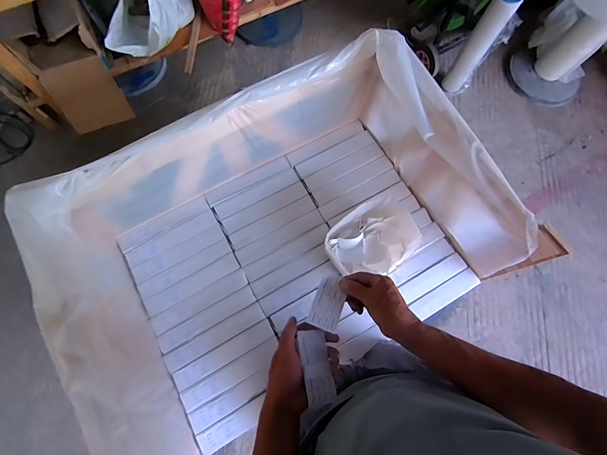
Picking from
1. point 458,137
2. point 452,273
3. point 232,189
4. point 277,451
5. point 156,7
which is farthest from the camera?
point 156,7

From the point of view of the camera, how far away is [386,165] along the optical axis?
111.7 cm

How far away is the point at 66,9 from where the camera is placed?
1275mm

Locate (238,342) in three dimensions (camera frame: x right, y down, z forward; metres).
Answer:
(-0.200, 0.353, 0.941)

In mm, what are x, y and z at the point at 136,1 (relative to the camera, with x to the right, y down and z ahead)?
(-914, -1238, 1680)

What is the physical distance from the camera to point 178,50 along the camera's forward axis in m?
1.641

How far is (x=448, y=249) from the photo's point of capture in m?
1.025

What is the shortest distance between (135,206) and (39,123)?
1.215 meters

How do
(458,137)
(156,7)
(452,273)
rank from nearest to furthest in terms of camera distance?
1. (458,137)
2. (452,273)
3. (156,7)

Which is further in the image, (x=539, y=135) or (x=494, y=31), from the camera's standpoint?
(x=539, y=135)

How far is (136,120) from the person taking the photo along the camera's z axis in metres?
1.621

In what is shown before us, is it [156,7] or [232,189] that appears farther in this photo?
[156,7]

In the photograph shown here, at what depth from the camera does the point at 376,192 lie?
1112 mm

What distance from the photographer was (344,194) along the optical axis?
1105 millimetres

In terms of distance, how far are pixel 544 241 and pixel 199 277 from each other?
0.947 m

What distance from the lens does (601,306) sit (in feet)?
4.918

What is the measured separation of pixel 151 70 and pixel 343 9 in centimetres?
127.4

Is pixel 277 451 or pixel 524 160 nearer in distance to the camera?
pixel 277 451

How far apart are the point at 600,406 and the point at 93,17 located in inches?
83.74

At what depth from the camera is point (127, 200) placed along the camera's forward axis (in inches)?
36.53

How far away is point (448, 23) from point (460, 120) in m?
1.355

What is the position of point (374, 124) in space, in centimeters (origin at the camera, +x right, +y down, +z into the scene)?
(25.1, -36.1, 107.8)

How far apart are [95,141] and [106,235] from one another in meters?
0.906
